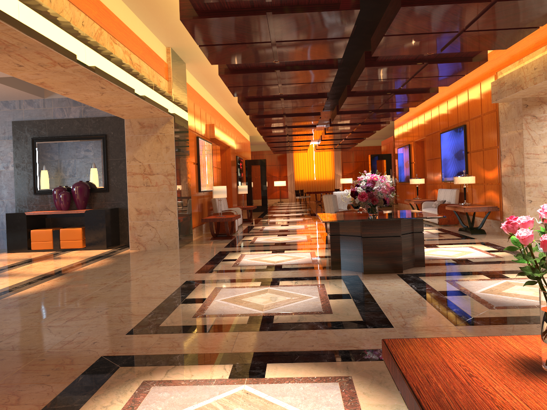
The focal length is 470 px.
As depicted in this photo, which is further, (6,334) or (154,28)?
(154,28)

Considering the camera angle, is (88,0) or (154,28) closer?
(88,0)

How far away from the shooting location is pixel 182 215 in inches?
401

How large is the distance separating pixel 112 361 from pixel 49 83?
437 cm

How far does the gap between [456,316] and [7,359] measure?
371 centimetres

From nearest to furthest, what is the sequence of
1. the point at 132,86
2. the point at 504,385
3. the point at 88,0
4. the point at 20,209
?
1. the point at 504,385
2. the point at 88,0
3. the point at 132,86
4. the point at 20,209

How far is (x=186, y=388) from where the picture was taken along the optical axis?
2.93m

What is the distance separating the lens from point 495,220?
34.8 ft

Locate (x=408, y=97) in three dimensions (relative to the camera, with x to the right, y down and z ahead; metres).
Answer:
(3.37, -2.20, 11.82)

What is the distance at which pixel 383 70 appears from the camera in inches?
346

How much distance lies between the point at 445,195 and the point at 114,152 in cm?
871

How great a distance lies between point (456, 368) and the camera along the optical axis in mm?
1748

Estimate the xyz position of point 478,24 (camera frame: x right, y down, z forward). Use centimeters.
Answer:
(275, -217, 634)

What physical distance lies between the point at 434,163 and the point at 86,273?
11.2 m

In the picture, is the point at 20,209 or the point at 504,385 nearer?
the point at 504,385

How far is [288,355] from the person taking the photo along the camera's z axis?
3.43 metres

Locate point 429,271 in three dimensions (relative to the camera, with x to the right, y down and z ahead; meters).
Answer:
(2.09, 1.14, 6.33)

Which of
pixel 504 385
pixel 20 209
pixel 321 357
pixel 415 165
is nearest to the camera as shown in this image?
pixel 504 385

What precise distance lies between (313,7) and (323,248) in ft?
15.5

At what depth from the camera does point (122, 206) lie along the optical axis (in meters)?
10.9

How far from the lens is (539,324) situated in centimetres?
391

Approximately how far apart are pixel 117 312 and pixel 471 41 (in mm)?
6201

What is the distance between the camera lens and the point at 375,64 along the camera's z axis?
8472 mm
